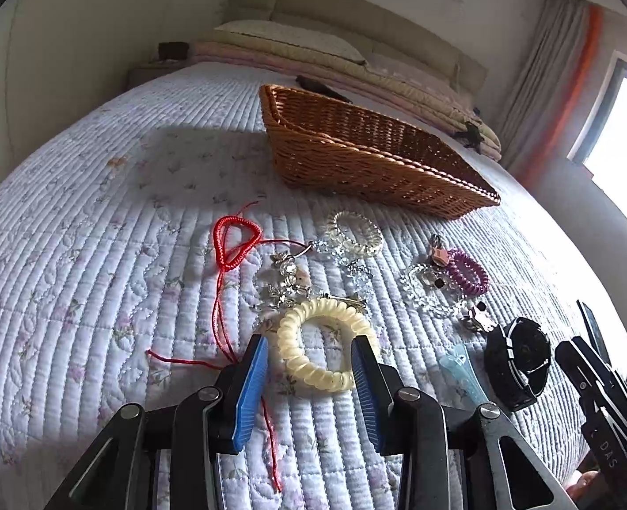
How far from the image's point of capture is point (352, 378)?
4.82 inches

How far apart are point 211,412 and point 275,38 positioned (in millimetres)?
1304

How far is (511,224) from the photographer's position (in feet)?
1.459

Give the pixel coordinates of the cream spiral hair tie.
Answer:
(324, 343)

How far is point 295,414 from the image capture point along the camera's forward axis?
110 mm

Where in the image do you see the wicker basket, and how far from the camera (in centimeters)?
(361,157), 20.0 centimeters

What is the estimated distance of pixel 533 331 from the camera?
0.160m

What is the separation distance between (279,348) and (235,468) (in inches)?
2.49

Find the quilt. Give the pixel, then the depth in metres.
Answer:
(97,278), 0.120 metres

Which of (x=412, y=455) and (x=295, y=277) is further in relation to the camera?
(x=295, y=277)

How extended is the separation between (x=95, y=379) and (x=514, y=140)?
8.481ft

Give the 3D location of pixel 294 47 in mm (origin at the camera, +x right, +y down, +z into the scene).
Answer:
(-80, -900, 933)

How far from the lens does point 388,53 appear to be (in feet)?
4.563

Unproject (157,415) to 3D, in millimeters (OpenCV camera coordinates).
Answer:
(-48, 48, 63)

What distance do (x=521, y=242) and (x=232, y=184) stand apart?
480 mm

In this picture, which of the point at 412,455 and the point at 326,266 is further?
the point at 326,266

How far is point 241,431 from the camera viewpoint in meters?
0.064

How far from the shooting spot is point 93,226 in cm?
14.3

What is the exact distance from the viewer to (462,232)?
310mm

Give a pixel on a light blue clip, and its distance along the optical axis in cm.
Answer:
(464,372), 14.3 cm

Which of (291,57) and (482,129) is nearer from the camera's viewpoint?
(291,57)
